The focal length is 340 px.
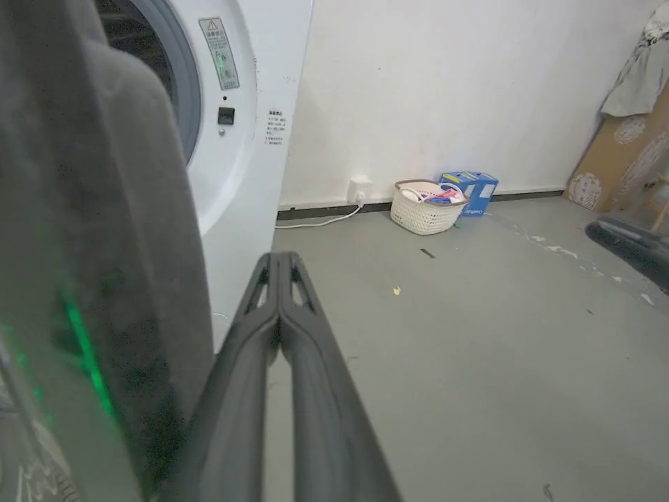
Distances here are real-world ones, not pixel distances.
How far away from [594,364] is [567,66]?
57.75 inches

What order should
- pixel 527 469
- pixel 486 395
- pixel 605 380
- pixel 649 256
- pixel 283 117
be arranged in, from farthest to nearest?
pixel 605 380
pixel 486 395
pixel 527 469
pixel 283 117
pixel 649 256

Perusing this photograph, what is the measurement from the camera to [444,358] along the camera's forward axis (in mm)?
870

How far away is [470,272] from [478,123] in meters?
0.743

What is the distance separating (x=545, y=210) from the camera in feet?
6.864

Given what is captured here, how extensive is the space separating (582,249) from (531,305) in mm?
751

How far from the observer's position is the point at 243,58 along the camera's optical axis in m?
0.403

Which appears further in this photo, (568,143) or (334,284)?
(568,143)

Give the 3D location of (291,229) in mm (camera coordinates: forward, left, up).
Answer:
(1230, 159, 76)

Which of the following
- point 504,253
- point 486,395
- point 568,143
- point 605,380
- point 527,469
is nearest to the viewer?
point 527,469

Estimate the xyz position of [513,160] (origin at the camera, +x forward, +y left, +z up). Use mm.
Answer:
(1919, -942, 481)

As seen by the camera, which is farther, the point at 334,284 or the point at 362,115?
the point at 362,115

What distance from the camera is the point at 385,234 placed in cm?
138.2

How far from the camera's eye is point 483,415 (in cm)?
75.3

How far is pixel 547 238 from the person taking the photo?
5.656 ft

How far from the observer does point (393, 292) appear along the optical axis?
1.054m

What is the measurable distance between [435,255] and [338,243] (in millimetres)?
370

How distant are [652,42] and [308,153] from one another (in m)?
2.016

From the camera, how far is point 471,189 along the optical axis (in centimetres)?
167.5

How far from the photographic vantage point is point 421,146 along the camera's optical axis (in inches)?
58.07

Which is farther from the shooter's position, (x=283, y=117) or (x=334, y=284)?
(x=334, y=284)

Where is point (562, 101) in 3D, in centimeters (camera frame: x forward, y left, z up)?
(186.3, -117.2, 77.6)

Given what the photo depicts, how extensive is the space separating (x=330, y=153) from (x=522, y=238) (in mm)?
1007
